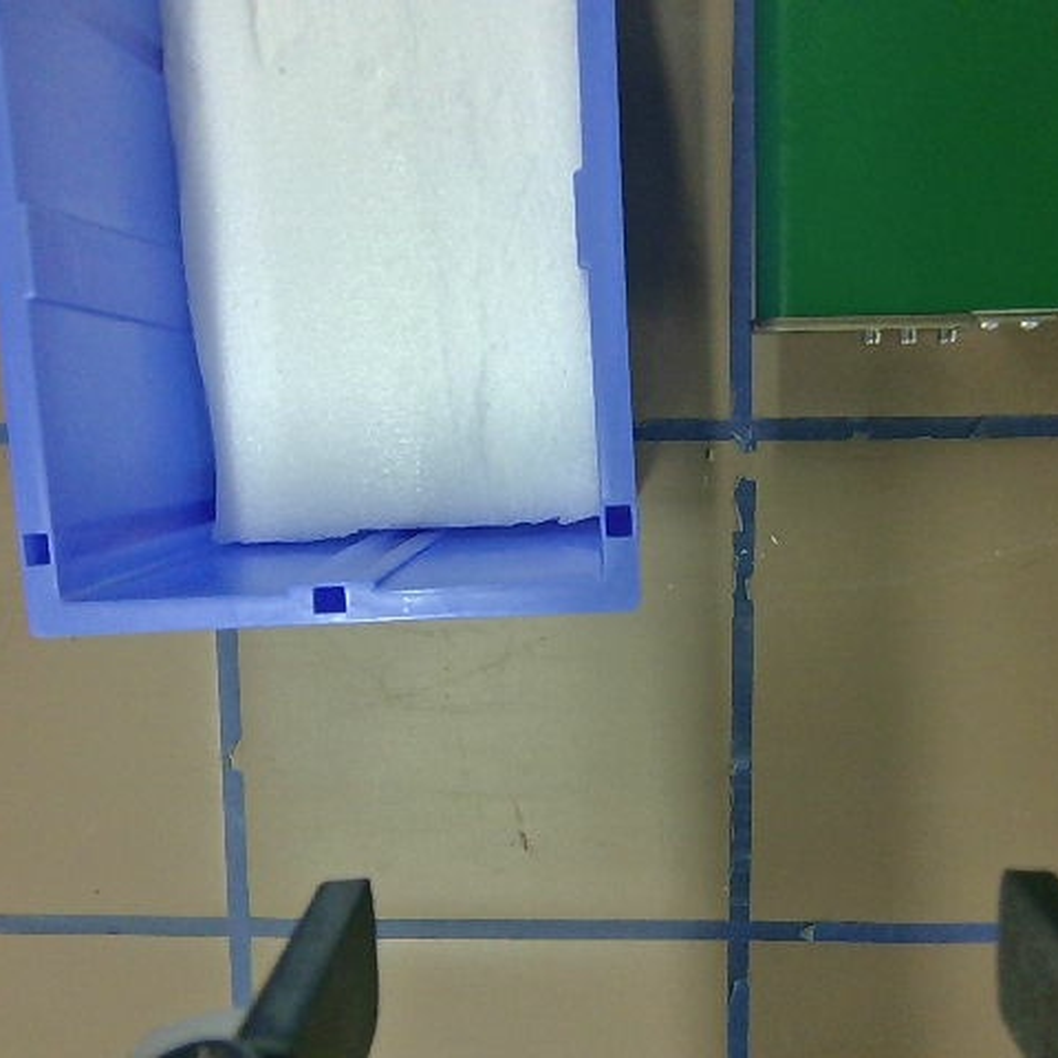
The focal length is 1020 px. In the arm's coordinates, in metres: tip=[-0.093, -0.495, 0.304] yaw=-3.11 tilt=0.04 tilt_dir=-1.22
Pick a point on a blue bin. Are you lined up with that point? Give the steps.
Blue bin: at (104, 402)
Spot straight below the gripper: (641, 610)
Offset right in the picture: about -0.190 m
Offset up in the picture: about 0.094 m
Picture right, in the arm's axes = (cos(yaw), sin(yaw)) = (cos(-3.11), sin(-3.11)) = (-1.000, -0.032)
Picture up, in the arm's axes = (-sin(yaw), cos(yaw)) = (0.032, -1.000)
Move = offset right * picture right + offset up * picture up = -0.190 * (-1.000, -0.032) + 0.094 * (0.032, -1.000) = (0.193, -0.088) m
Goal = tip + move = (-0.093, -0.495) + (0.193, -0.088) = (0.100, -0.583) m
Distance to move = sqrt(0.193^2 + (-0.088)^2) = 0.212 m
Lined up (within 0.02 m)? 0.212 >= 0.02, so no
